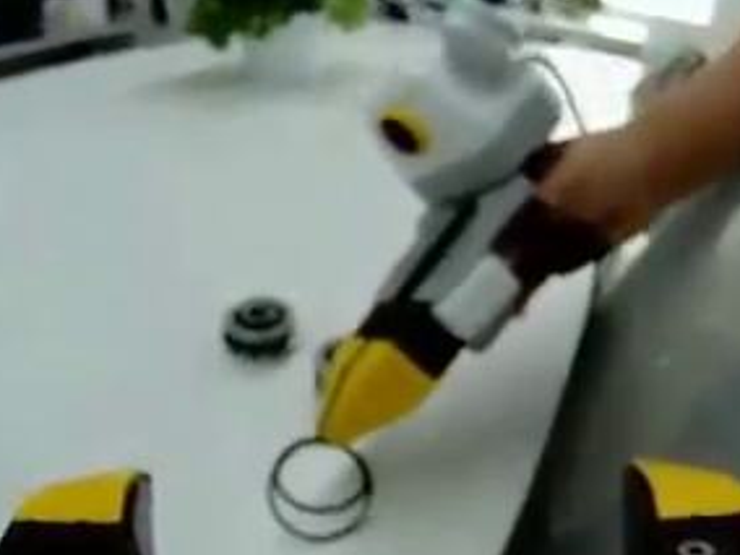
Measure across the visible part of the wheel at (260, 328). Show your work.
Real size ≈ 4.0 cm
Opposite edges: (222, 328), (293, 328)
Size in pixels = 293 − 222 = 71 px
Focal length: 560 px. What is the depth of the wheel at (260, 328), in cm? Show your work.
Distance from the camera = focal length × real size / size in pixels = 560 × 4.0 / 71 = 31.5 cm
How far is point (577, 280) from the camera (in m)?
0.402
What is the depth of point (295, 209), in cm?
48.4
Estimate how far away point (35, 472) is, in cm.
20.5
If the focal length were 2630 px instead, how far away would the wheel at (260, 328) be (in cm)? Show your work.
Distance from the camera = focal length × real size / size in pixels = 2630 × 4.0 / 71 = 148.2 cm
